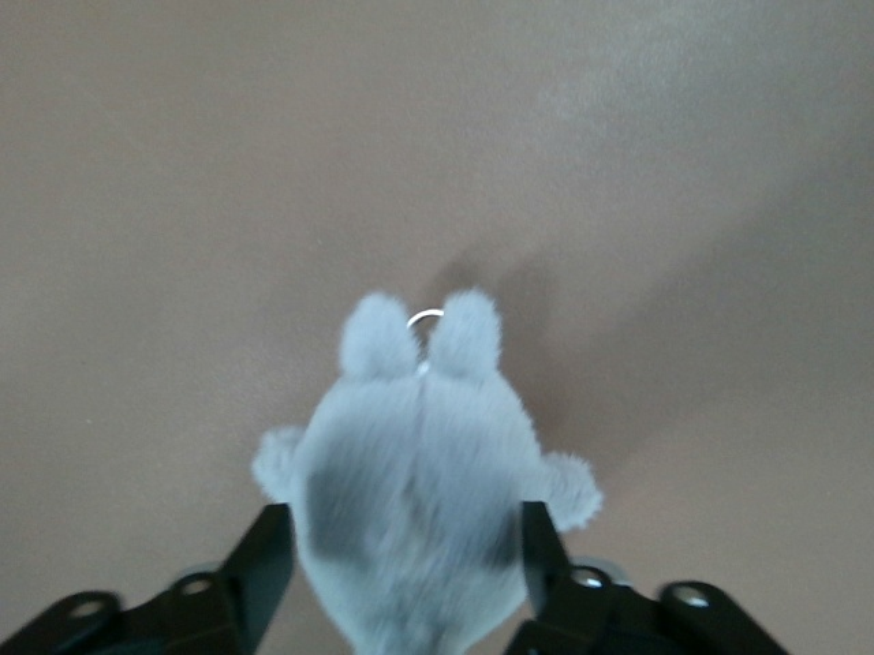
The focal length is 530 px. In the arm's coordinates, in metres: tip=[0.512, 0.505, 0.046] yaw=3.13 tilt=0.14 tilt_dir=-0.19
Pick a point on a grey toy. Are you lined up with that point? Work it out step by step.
Grey toy: pixel (417, 479)
Where the gripper would land: (405, 521)
Offset right in the picture ≈ 0.008 m
Offset up in the picture ≈ 0.022 m
Picture right, in the arm's axes = (cos(yaw), sin(yaw)) = (cos(3.13), sin(3.13)) = (-1.000, 0.012)
Picture up, in the arm's axes = (-sin(yaw), cos(yaw)) = (-0.012, -1.000)
Move = offset right * picture right + offset up * picture up = 0.008 * (-1.000, 0.012) + 0.022 * (-0.012, -1.000) = (-0.008, -0.022) m
Goal = tip + move = (0.512, 0.505) + (-0.008, -0.022) = (0.504, 0.483) m
Length of the move = sqrt((-0.008)^2 + (-0.022)^2) = 0.023 m
Lined up (within 0.02 m)? 0.023 >= 0.02, so no
